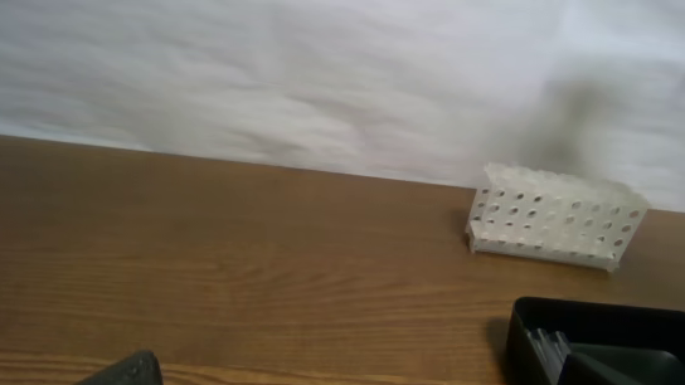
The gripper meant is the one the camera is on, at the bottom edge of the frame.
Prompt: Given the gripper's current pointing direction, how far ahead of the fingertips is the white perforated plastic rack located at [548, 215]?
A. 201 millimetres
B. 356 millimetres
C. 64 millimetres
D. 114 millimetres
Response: B

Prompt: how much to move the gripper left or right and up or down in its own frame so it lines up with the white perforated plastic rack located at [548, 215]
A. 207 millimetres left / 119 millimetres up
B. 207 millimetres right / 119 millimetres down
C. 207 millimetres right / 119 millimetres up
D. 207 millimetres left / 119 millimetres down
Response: B

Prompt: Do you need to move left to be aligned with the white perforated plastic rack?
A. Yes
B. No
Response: B

